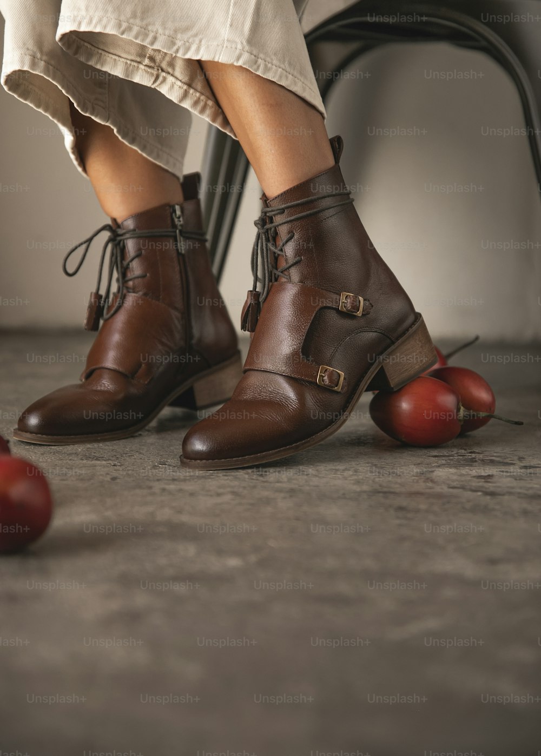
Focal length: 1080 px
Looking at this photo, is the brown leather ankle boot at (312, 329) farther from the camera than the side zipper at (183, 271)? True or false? False
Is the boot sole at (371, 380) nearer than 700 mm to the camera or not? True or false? False
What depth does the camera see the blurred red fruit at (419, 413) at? Around 883 mm
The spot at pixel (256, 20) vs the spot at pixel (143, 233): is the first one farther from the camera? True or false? False
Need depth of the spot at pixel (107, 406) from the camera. Around 928 mm
